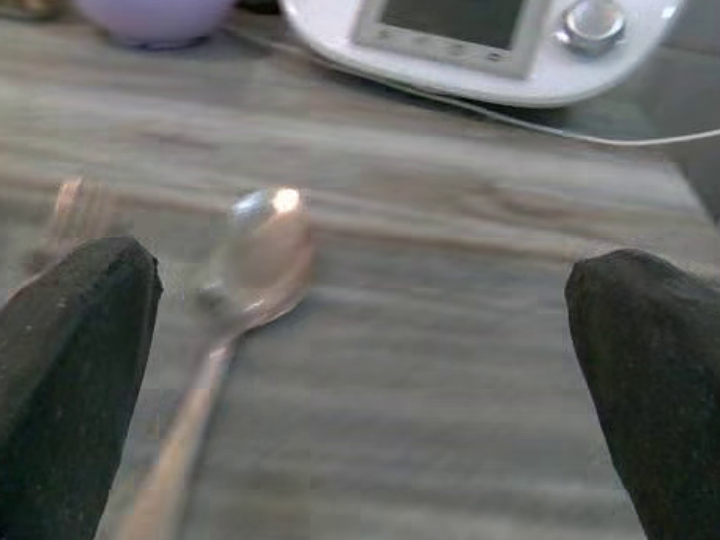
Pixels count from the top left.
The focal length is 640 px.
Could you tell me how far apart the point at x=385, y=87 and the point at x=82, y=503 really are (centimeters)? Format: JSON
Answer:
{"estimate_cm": 43.0}
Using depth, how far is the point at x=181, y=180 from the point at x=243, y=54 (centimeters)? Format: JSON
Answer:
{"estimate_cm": 22.7}
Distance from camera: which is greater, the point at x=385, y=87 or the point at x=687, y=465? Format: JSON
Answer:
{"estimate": "point at x=385, y=87"}
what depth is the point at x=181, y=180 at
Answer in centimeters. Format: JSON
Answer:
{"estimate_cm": 29.7}
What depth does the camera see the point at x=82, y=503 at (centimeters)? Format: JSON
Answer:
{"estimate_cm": 7.1}
